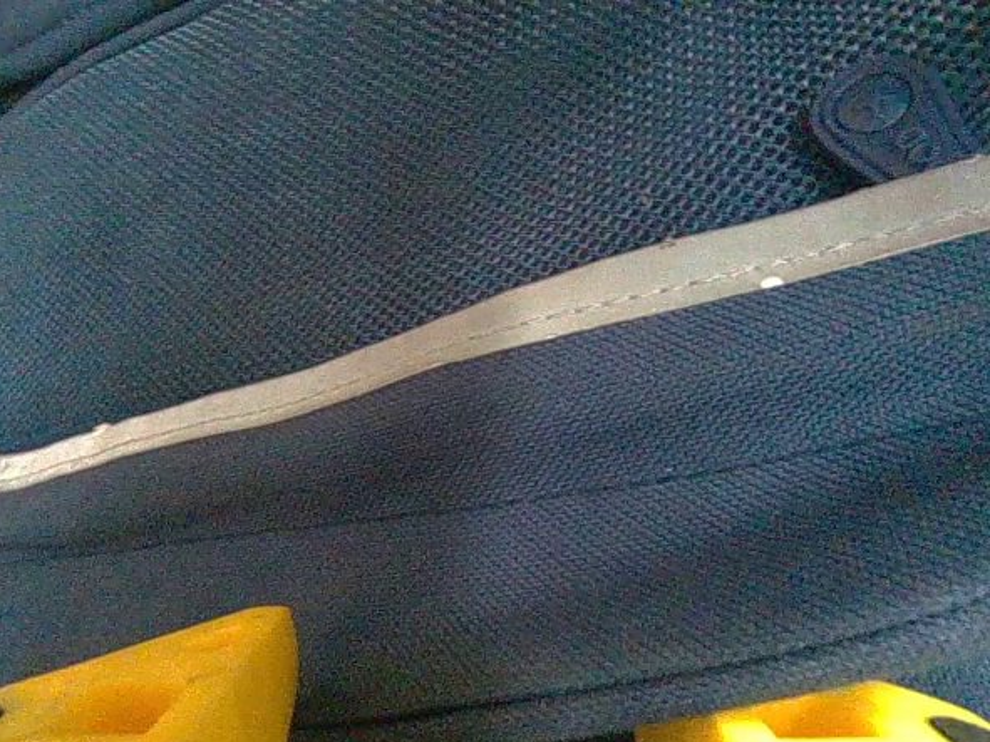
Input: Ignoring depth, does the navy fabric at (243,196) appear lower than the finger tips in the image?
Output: no
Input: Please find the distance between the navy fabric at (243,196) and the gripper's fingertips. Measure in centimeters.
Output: 8.4
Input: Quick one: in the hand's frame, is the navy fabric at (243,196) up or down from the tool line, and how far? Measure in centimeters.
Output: up: 5.3
